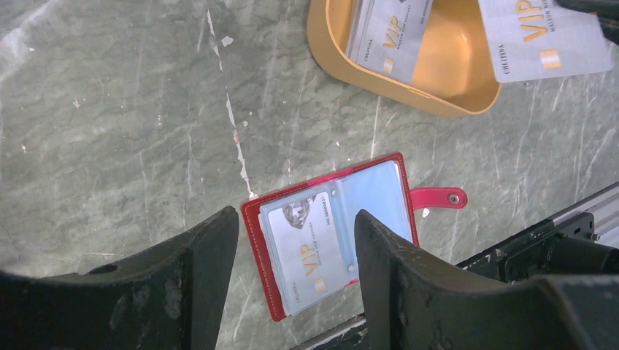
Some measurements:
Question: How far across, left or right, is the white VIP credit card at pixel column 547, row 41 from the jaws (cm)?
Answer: Estimate: 12.9 cm to the right.

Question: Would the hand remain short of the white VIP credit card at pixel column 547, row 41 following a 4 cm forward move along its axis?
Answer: Yep

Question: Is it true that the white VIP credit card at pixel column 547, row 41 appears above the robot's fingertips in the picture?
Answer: Yep.

